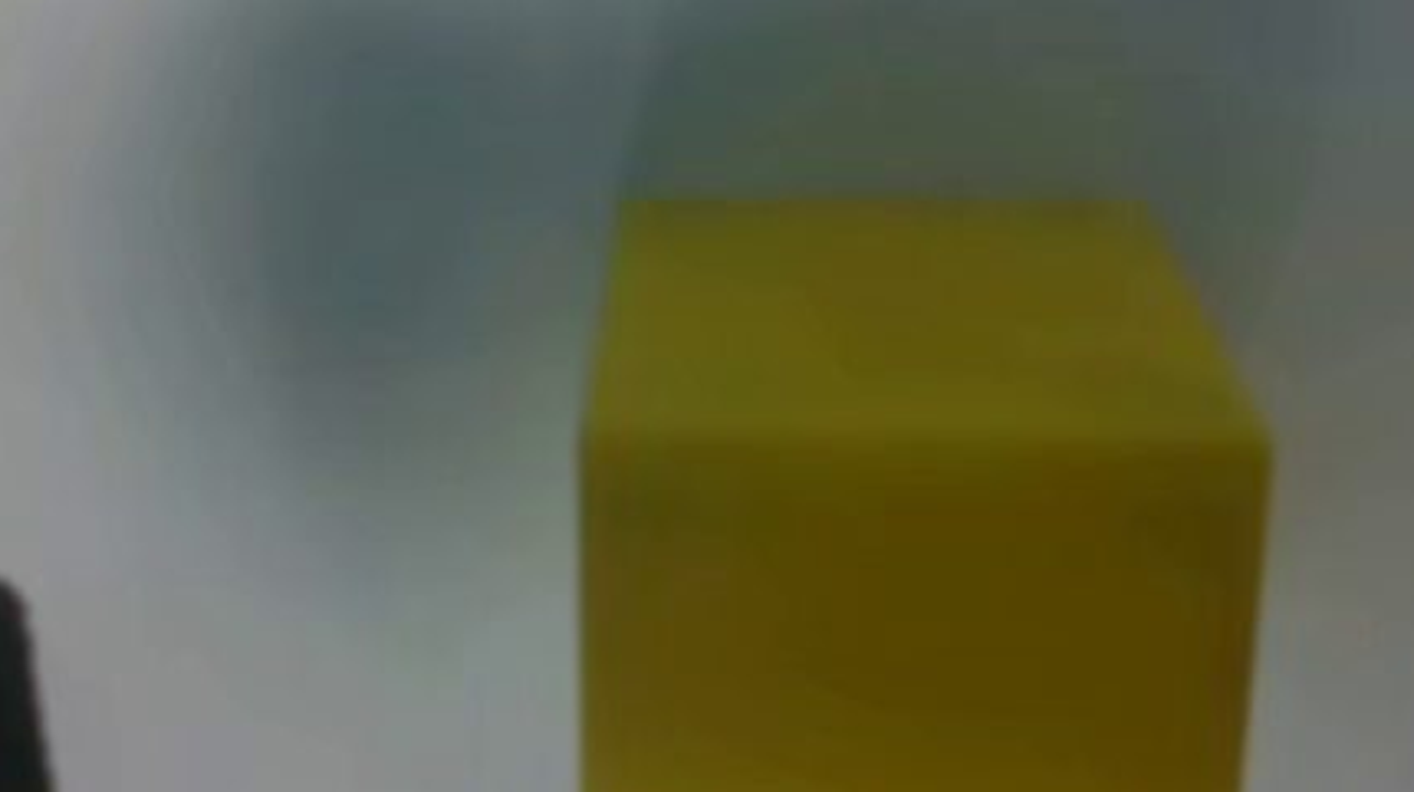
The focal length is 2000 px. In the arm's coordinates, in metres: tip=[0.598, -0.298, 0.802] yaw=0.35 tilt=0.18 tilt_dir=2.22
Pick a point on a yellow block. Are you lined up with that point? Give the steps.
Yellow block: pixel (922, 540)
Going straight down, the gripper lands at: (722, 648)
Gap right in the picture ≈ 0.011 m
Gap up in the picture ≈ 0.009 m
Picture right, in the arm's axes = (cos(yaw), sin(yaw)) = (cos(0.35), sin(0.35)) = (0.939, 0.343)
Picture up, in the arm's axes = (-sin(yaw), cos(yaw)) = (-0.343, 0.939)
Move = gap right * picture right + gap up * picture up = 0.011 * (0.939, 0.343) + 0.009 * (-0.343, 0.939) = (0.007, 0.012) m
Target = tip + move = (0.598, -0.298) + (0.007, 0.012) = (0.605, -0.286) m
Length of the move = sqrt(0.007^2 + 0.012^2) = 0.014 m
Lined up (within 0.02 m)? 0.014 < 0.02, so yes
